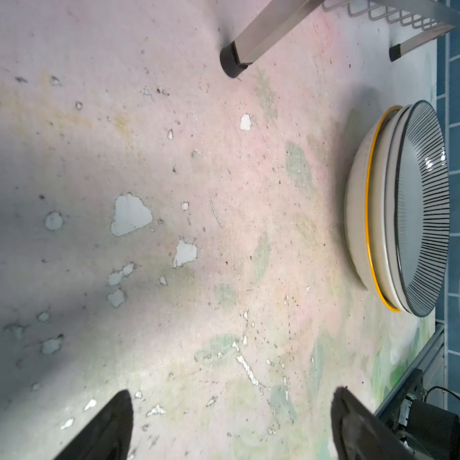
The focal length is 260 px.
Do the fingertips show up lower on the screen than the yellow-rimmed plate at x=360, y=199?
yes
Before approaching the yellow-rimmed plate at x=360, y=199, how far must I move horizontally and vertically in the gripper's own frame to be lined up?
right 111 millimeters, then up 21 millimeters
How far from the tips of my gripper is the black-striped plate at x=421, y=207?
approximately 354 millimeters
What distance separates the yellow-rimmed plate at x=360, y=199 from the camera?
approximately 223 millimeters
